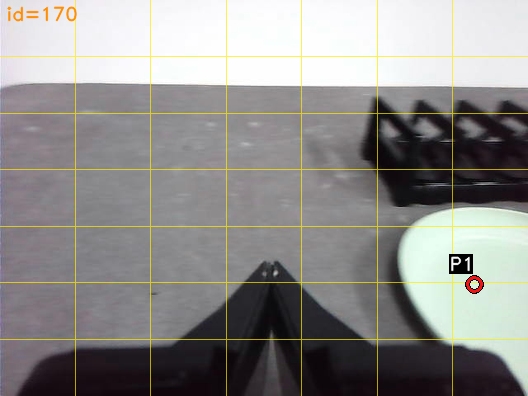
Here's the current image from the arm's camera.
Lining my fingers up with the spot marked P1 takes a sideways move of 15.9 cm to the right.
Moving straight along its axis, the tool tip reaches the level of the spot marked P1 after 13.5 cm.
